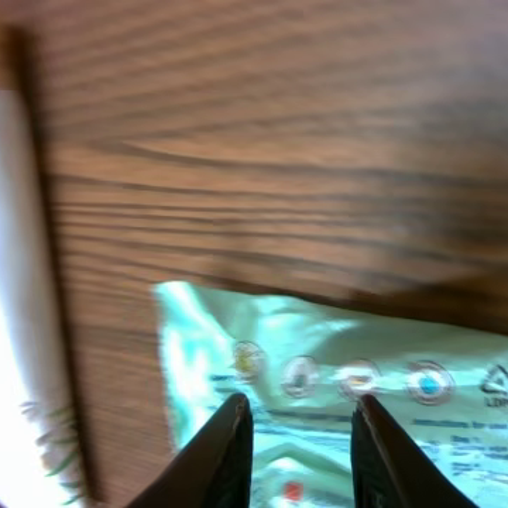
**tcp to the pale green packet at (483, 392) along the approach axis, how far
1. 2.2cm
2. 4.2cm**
1. 2.2cm

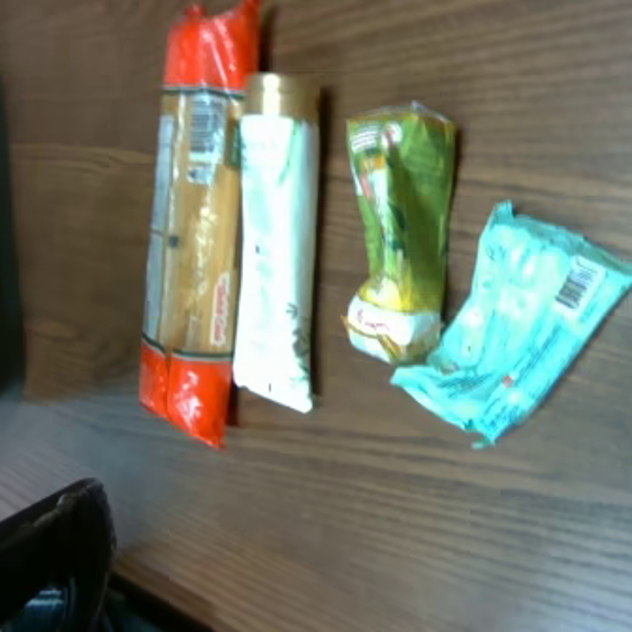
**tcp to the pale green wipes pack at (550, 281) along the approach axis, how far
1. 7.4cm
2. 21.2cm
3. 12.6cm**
2. 21.2cm

